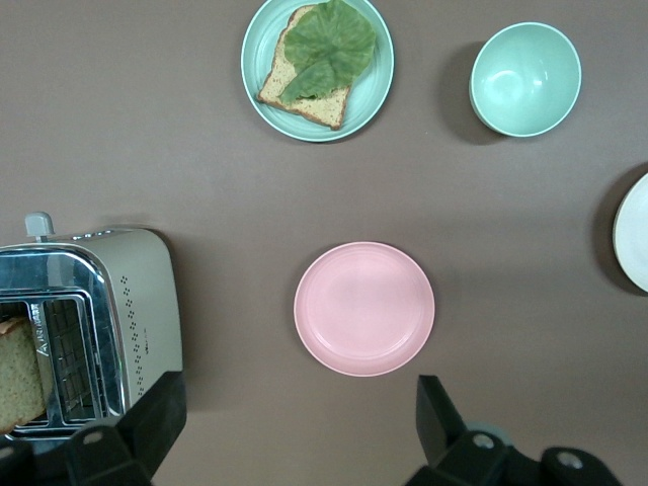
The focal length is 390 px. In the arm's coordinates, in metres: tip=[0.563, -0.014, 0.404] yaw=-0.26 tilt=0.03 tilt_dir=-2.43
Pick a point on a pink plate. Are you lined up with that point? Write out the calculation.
Pink plate: pixel (366, 298)
Where the gripper would land: (324, 259)
Error right in the image ~ 0.060 m
Error up in the image ~ -0.059 m
Image right, in the arm's axes = (cos(yaw), sin(yaw)) = (cos(-0.26), sin(-0.26)) = (0.966, -0.257)
Image up, in the arm's axes = (-sin(yaw), cos(yaw)) = (0.257, 0.966)
Move = error right * image right + error up * image up = 0.060 * (0.966, -0.257) + (-0.059) * (0.257, 0.966) = (0.043, -0.072) m
Goal = tip + move = (0.563, -0.014) + (0.043, -0.072) = (0.606, -0.086) m
Distance to move = sqrt(0.043**2 + (-0.072)**2) = 0.084 m
Lined up (within 0.02 m)? 0.084 >= 0.02, so no
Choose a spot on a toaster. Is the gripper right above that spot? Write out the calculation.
Toaster: pixel (95, 293)
Where the gripper would land: (324, 259)
Error right in the image ~ -0.234 m
Error up in the image ~ -0.008 m
Image right, in the arm's axes = (cos(yaw), sin(yaw)) = (cos(-0.26), sin(-0.26)) = (0.966, -0.257)
Image up, in the arm's axes = (-sin(yaw), cos(yaw)) = (0.257, 0.966)
Move = error right * image right + error up * image up = -0.234 * (0.966, -0.257) + (-0.008) * (0.257, 0.966) = (-0.228, 0.052) m
Goal = tip + move = (0.563, -0.014) + (-0.228, 0.052) = (0.335, 0.038) m
Distance to move = sqrt((-0.228)**2 + 0.052**2) = 0.234 m
Lined up (within 0.02 m)? 0.234 >= 0.02, so no
